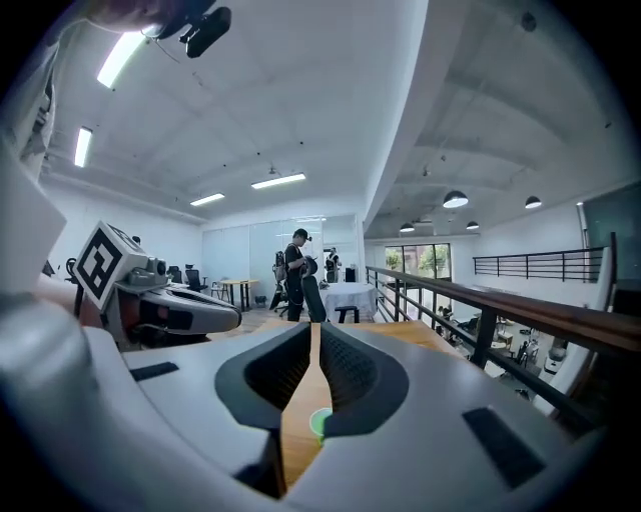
how far away is the surface at [202, 275] from the camera in this shot
[m] 4.62 metres
Estimate how far from the lens the surface at [319, 238] is. [m] 3.90 metres
Tell me how far it is between the surface at [202, 259] and the surface at [256, 225]. [m] 2.61 metres
How far off is the surface at [202, 275] from the surface at [390, 120]? [m] 6.37 metres
I'd like the distance from the camera to the surface at [312, 249]. [m] 3.89 metres
Where along the depth axis is the surface at [390, 120], counting from the camera? [m] 1.05 metres
Please give distance of the surface at [449, 182] from the surface at [319, 238]. [m] 4.44 metres
